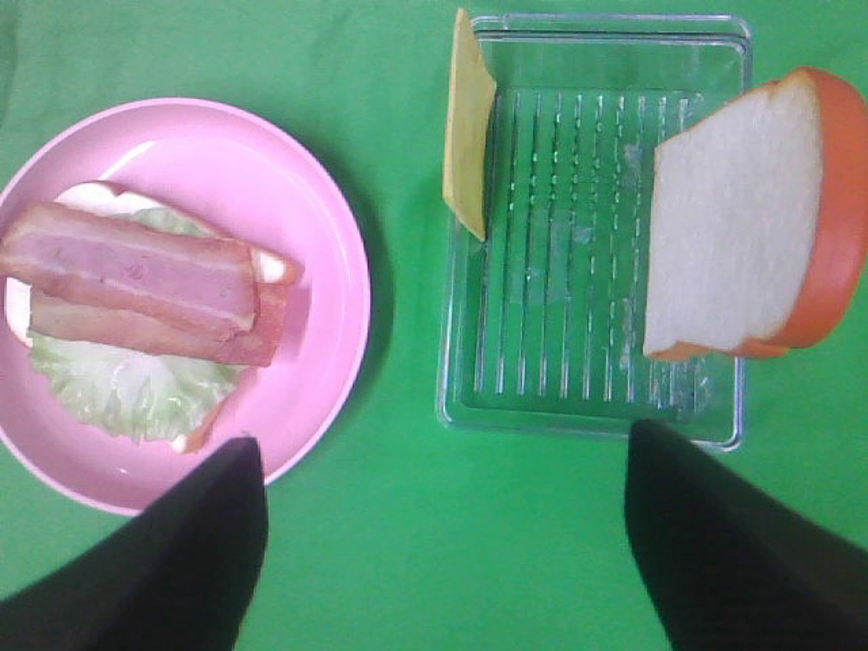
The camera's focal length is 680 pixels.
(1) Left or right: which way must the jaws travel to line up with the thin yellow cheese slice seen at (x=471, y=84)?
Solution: Right.
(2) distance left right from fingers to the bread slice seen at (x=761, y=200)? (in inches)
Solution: Right: 4.7 inches.
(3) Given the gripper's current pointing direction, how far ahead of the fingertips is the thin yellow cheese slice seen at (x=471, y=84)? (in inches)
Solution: Approximately 9.4 inches.
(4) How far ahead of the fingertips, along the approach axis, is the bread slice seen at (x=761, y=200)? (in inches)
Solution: Approximately 5.5 inches.
